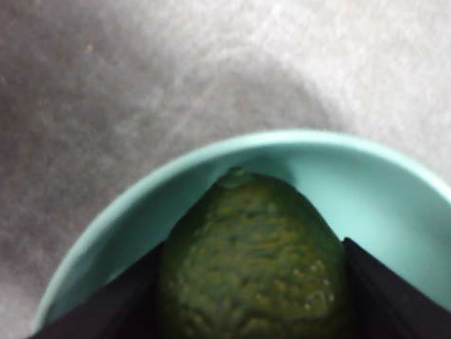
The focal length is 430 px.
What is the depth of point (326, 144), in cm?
10.7
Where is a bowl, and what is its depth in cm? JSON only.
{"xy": [378, 197], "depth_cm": 13.6}
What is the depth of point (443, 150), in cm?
17.0
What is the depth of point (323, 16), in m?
0.160
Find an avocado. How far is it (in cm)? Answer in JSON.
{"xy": [253, 290], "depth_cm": 8.1}
